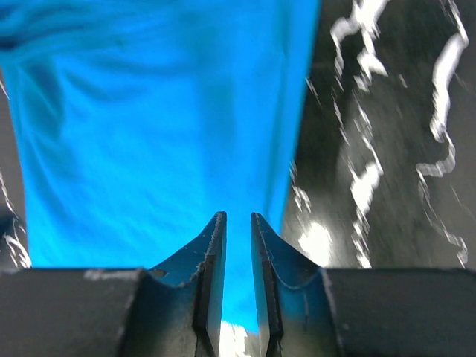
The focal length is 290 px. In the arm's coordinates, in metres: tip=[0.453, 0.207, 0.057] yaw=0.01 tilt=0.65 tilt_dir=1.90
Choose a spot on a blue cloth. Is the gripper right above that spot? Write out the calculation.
Blue cloth: pixel (156, 108)
Where the gripper would land: (250, 198)
Error right in the picture ≈ -0.054 m
Error up in the picture ≈ 0.056 m
Picture right, in the arm's axes = (cos(yaw), sin(yaw)) = (cos(0.01), sin(0.01)) = (1.000, 0.010)
Picture up, in the arm's axes = (-sin(yaw), cos(yaw)) = (-0.010, 1.000)
Move = error right × picture right + error up × picture up = -0.054 × (1.000, 0.010) + 0.056 × (-0.010, 1.000) = (-0.055, 0.055) m
Goal = tip + move = (0.453, 0.207) + (-0.055, 0.055) = (0.398, 0.262) m
Distance to move = √((-0.055)² + 0.055²) = 0.078 m
Lined up (within 0.02 m)? 0.078 ≥ 0.02, so no
